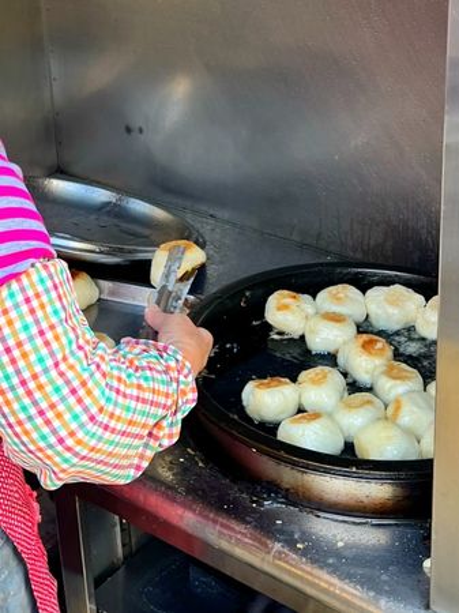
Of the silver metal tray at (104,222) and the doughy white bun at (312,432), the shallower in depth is the doughy white bun.
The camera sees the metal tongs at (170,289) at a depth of 2.0 meters.
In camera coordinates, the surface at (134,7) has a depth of 2.5 meters.
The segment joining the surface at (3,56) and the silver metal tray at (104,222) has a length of 0.4 meters.
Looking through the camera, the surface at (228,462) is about 1.9 meters away.
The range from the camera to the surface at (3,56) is 2.6 meters.
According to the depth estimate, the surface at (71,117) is 2.8 meters from the camera.
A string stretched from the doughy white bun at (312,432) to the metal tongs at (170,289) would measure 0.3 meters.
